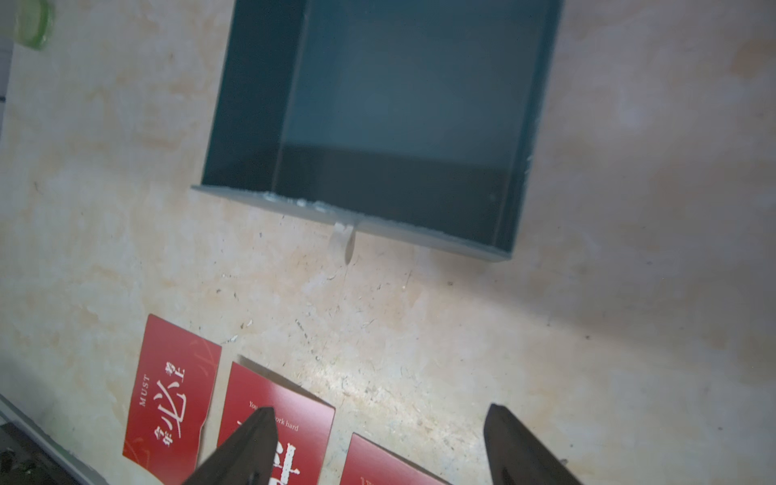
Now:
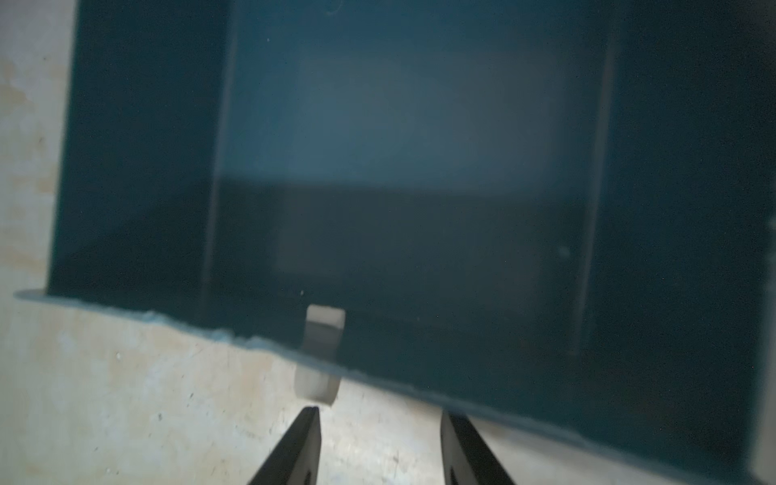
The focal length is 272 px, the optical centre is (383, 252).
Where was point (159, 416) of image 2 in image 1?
[260, 234]
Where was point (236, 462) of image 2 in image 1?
[313, 255]
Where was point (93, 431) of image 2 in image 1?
[212, 251]
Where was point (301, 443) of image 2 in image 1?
on the gripper
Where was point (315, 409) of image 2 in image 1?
on the gripper
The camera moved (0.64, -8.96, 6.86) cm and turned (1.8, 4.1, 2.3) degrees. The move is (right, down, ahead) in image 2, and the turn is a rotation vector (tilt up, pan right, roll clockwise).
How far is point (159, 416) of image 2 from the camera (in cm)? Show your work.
Match in image 1: (260, 234)
Lens distortion: small, but non-square pixels can throw off triangulation
Estimated depth ~ 15.4 cm
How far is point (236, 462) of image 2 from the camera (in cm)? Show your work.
Match in image 1: (313, 255)
Lens distortion: small, but non-square pixels can throw off triangulation
Estimated depth ~ 14.0 cm
